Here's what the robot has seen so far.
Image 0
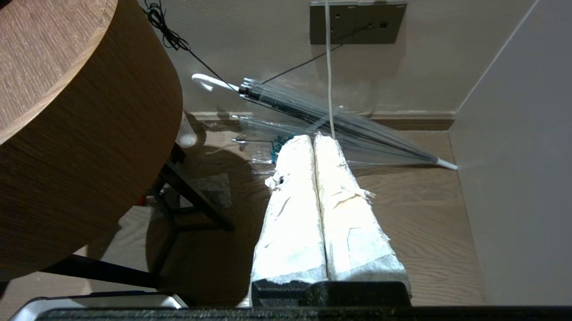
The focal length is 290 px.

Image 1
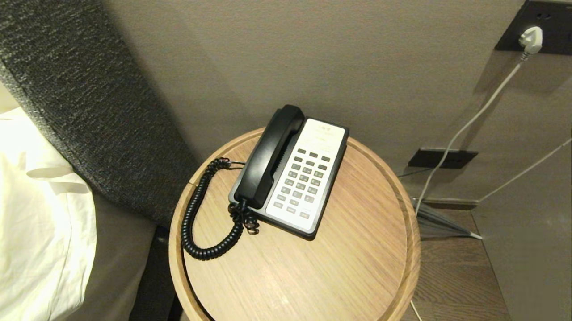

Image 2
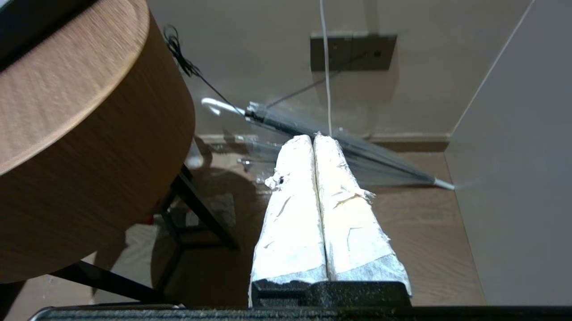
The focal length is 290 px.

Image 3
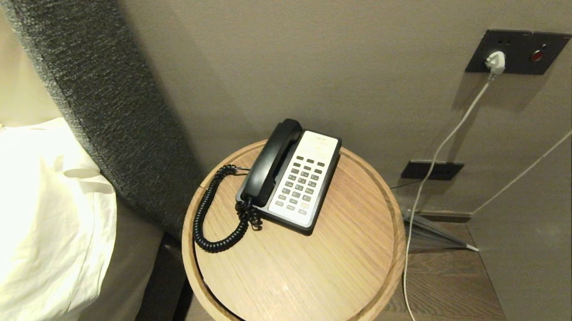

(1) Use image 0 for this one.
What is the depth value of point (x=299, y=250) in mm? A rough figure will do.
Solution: 73 mm
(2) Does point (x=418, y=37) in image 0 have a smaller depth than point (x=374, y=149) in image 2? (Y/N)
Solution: Y
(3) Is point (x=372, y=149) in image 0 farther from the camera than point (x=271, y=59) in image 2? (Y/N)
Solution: Y
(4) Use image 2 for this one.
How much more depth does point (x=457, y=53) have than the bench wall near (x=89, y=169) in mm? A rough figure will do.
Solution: 331 mm
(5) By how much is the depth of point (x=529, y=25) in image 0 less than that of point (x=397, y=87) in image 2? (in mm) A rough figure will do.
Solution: 183 mm
